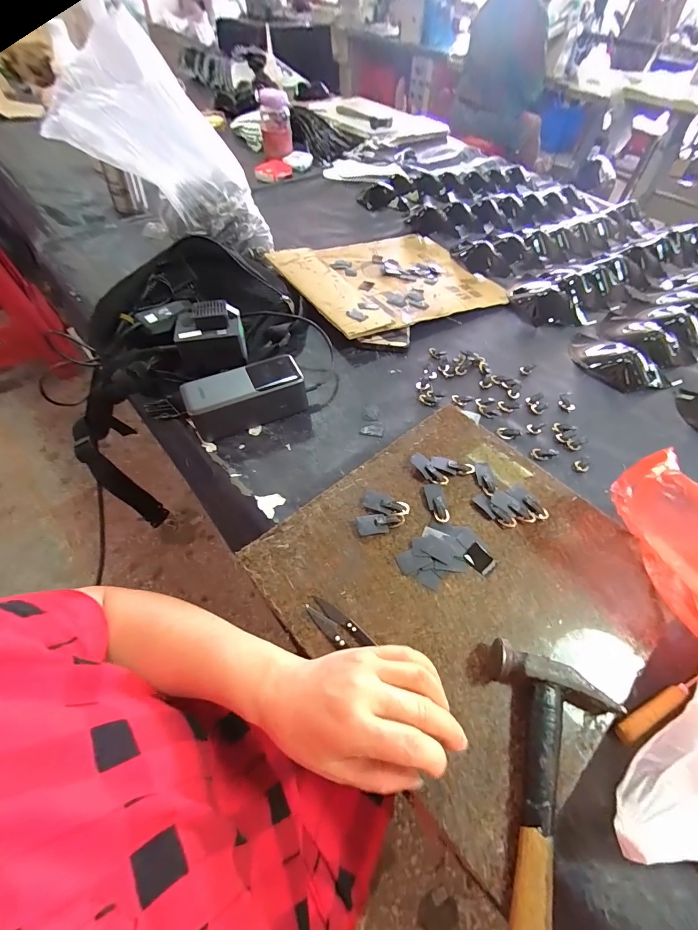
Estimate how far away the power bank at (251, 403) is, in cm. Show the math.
Endpoints: (187, 416), (304, 382)
Physical size ≈ 14.1 cm
Apparent size = √((304 − 187)² + (416 − 382)²) = 122 px
Focal length ≈ 370 px
Distance from the camera = focal length × physical size / apparent size = 370 × 14.1 / 122 = 42.8 cm
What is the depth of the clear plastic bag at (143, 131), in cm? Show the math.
Endpoints: (97, 18), (265, 254)
Physical size ≈ 41.3 cm
Apparent size = √((265 − 97)² + (254 − 18)²) = 290 px
Distance from the camera = focal length × physical size / apparent size = 370 × 41.3 / 290 = 52.7 cm
